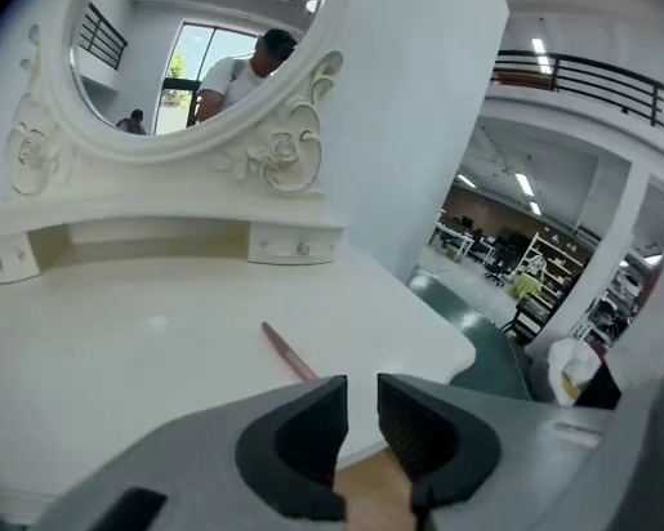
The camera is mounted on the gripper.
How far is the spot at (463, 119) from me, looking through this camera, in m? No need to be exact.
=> 0.57
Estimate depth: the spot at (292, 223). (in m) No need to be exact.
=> 0.33
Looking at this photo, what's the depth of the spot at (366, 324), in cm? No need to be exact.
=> 28
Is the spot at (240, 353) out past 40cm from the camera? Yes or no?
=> no
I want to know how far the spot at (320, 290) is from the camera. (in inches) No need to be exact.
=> 13
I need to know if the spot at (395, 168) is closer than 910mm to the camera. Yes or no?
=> yes
